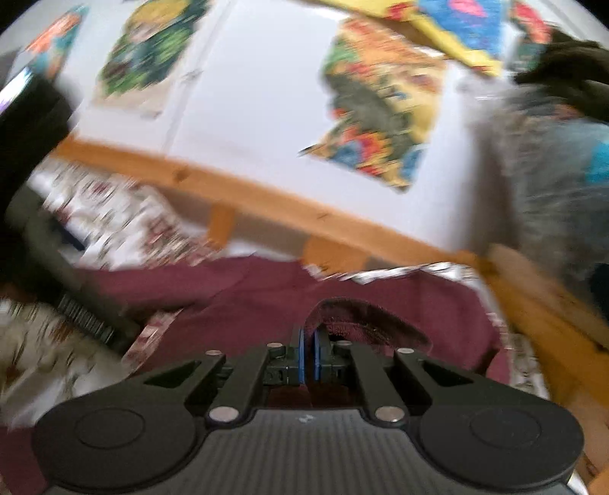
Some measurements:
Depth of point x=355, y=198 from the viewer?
roughly 573 mm
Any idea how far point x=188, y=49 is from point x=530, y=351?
roughly 917 mm
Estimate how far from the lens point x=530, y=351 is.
roughly 323 mm
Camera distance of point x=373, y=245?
roughly 522 mm
